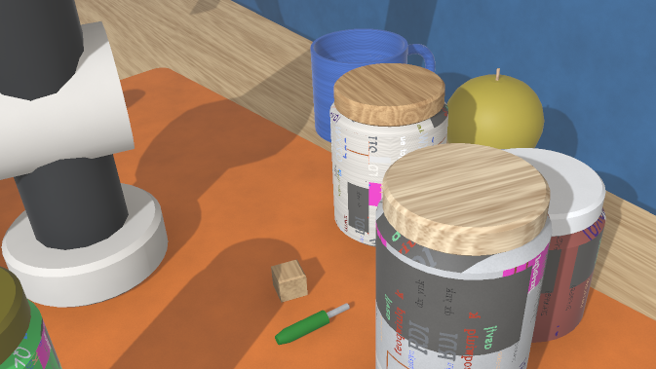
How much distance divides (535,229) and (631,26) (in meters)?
0.53

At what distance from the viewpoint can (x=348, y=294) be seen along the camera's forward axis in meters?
0.43

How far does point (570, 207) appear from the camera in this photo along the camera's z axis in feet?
1.13

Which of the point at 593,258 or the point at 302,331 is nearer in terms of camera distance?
the point at 593,258

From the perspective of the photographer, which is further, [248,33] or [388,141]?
[248,33]

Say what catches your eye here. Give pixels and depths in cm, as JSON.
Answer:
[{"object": "plug", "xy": [307, 325], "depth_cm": 40.0}, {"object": "jar", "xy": [379, 134], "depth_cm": 41.8}, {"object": "block", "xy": [289, 280], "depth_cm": 42.1}]

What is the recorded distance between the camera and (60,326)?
41.8cm

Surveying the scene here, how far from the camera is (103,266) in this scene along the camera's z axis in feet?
1.38

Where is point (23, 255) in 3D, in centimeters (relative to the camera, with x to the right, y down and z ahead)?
(-20.9, 4.9, 42.8)

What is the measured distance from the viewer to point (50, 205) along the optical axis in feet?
1.35

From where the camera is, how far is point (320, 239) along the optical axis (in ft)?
1.60

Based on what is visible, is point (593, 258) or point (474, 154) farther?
point (593, 258)

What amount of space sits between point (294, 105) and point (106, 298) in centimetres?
32.6

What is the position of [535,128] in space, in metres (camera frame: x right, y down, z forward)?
(0.170, -0.046, 0.526)

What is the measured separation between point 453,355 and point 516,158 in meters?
0.10

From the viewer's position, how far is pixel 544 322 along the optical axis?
0.38 metres

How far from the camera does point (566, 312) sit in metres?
0.38

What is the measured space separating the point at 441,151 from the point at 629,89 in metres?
0.51
